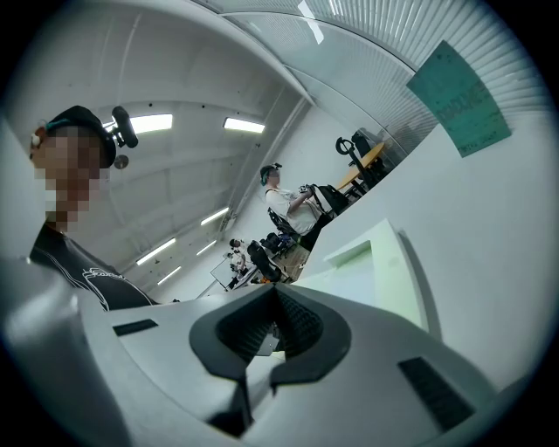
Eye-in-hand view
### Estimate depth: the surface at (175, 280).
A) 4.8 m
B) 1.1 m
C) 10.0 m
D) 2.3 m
A

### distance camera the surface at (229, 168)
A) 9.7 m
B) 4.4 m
B

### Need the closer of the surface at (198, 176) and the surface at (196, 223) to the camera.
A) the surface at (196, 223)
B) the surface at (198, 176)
B

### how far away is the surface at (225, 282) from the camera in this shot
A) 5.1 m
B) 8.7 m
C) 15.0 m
A

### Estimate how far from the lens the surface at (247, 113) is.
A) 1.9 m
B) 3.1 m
B

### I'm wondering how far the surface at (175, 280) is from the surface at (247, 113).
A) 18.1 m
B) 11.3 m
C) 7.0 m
C

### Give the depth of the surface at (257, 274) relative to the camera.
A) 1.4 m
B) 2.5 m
B

